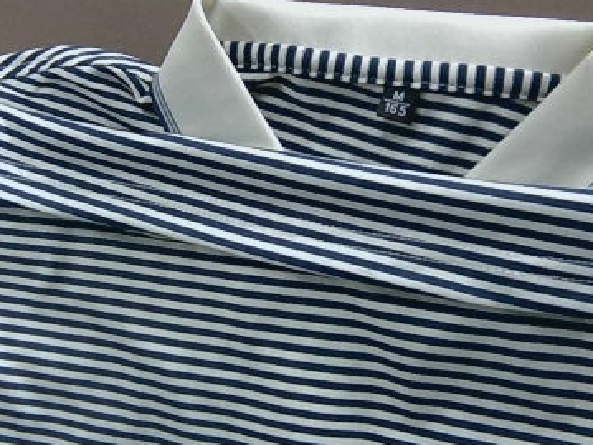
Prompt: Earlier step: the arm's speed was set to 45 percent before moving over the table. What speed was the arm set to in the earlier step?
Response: The arm's speed was set to 45 percent.

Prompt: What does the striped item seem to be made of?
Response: Knit fabric

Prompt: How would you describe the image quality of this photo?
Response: The photo is evenly lit and fairly clear, though a little soft in fine detail.

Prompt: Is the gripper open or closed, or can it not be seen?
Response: No gripper is visible

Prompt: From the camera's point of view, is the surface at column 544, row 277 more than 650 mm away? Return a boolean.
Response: False

